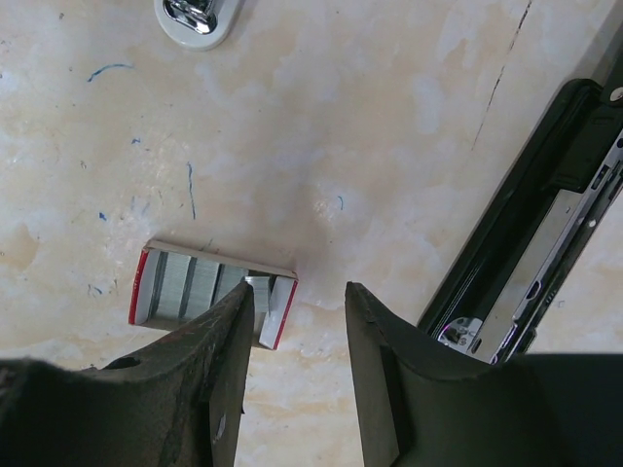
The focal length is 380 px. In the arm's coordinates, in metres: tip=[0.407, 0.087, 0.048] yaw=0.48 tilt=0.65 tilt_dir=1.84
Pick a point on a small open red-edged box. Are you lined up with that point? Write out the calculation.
Small open red-edged box: pixel (282, 313)
Where the gripper would land, going straight down: (292, 263)
Gap right in the picture ≈ -0.004 m
Gap up in the picture ≈ -0.026 m
Picture right, in the arm's axes = (cos(yaw), sin(yaw)) = (cos(0.48), sin(0.48)) = (0.887, 0.462)
Picture up, in the arm's axes = (-sin(yaw), cos(yaw)) = (-0.462, 0.887)
Move = gap right × picture right + gap up × picture up = -0.004 × (0.887, 0.462) + (-0.026) × (-0.462, 0.887) = (0.008, -0.025) m
Goal = tip + move = (0.407, 0.087) + (0.008, -0.025) = (0.415, 0.062) m
Distance to move = √(0.008² + (-0.025)²) = 0.026 m
Lined up (within 0.02 m)? 0.026 ≥ 0.02, so no
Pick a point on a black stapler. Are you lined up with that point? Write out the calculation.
Black stapler: pixel (545, 204)
Where the gripper would land, going straight down: (292, 263)
Gap right in the picture ≈ 0.116 m
Gap up in the picture ≈ 0.029 m
Picture right, in the arm's axes = (cos(yaw), sin(yaw)) = (cos(0.48), sin(0.48)) = (0.887, 0.462)
Picture up, in the arm's axes = (-sin(yaw), cos(yaw)) = (-0.462, 0.887)
Move = gap right × picture right + gap up × picture up = 0.116 × (0.887, 0.462) + 0.029 × (-0.462, 0.887) = (0.089, 0.079) m
Goal = tip + move = (0.407, 0.087) + (0.089, 0.079) = (0.496, 0.166) m
Distance to move = √(0.089² + 0.079²) = 0.119 m
Lined up (within 0.02 m)? 0.119 ≥ 0.02, so no
